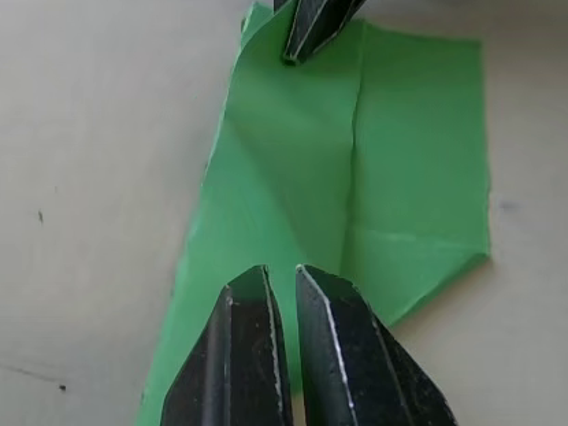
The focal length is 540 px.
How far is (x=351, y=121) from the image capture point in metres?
0.150

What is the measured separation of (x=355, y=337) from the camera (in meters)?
0.072

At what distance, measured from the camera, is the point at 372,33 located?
169 mm

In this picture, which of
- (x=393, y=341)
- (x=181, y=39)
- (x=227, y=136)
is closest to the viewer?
(x=393, y=341)

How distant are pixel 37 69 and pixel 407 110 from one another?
103 mm

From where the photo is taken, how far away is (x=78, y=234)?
0.120m

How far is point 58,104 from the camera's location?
139mm

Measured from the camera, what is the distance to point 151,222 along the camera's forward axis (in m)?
0.123

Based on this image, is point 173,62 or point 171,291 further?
point 173,62

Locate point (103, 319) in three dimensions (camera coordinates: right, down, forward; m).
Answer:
(-0.038, 0.022, 0.109)

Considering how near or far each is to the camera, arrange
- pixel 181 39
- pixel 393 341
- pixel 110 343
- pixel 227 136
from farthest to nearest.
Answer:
1. pixel 181 39
2. pixel 227 136
3. pixel 110 343
4. pixel 393 341

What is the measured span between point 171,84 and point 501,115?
91 mm

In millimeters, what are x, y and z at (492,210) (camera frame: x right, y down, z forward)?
(52, -1, 139)

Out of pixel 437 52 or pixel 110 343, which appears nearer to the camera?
pixel 110 343

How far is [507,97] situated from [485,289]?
0.202 ft

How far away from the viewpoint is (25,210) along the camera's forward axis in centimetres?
12.2

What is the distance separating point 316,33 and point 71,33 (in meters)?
0.070

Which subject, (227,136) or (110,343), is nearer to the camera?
(110,343)

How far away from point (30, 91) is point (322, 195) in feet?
0.273

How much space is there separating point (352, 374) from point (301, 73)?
0.350 feet

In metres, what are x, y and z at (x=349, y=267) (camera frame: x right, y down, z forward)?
(0.014, 0.012, 0.122)

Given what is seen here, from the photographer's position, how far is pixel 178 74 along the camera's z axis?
148 mm

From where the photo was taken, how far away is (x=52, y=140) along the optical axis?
0.133 m
